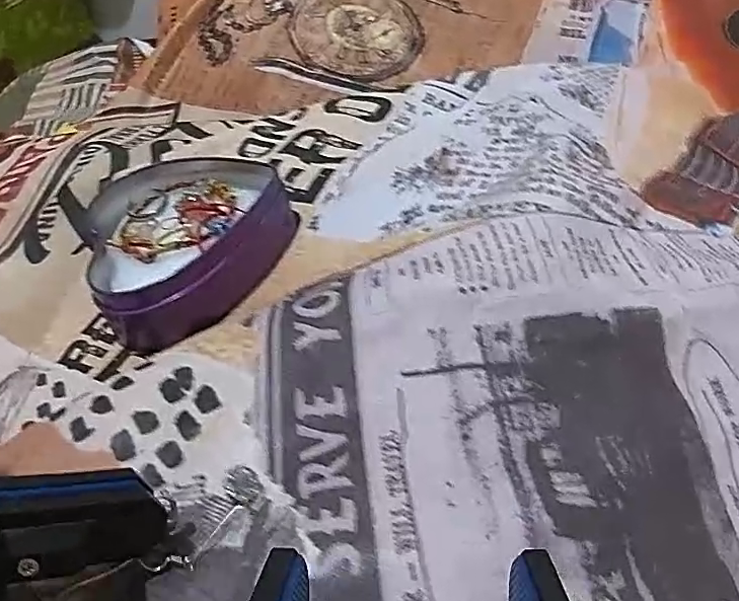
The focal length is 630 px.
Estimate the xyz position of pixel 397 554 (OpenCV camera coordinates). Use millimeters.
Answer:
(7, 63, 147)

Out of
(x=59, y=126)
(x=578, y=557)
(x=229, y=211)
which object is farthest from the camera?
(x=59, y=126)

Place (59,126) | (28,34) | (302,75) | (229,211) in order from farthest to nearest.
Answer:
1. (28,34)
2. (59,126)
3. (302,75)
4. (229,211)

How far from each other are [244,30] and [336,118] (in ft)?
0.865

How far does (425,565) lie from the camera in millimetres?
145

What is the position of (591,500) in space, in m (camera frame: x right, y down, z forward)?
(0.062, 0.055, 0.161)

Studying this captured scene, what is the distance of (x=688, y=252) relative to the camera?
0.806 feet

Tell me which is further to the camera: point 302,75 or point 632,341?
point 302,75

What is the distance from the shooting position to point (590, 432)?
0.180 meters

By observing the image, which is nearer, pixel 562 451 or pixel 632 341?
pixel 562 451

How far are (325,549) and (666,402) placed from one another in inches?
4.84

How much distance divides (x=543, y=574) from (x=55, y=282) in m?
0.295

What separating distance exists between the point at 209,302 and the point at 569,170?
17.6cm

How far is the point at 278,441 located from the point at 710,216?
243 millimetres

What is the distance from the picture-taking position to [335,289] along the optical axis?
22.0 cm

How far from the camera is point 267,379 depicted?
0.192m

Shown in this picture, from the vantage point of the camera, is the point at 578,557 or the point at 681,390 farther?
the point at 681,390

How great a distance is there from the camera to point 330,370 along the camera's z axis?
7.73 inches

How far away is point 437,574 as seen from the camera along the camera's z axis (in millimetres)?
142

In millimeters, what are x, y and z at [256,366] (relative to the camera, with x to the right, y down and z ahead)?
(-36, 20, 196)

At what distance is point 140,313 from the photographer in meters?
0.248

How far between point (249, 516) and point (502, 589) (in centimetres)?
7.0

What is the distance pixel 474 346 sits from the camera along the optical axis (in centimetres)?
20.3
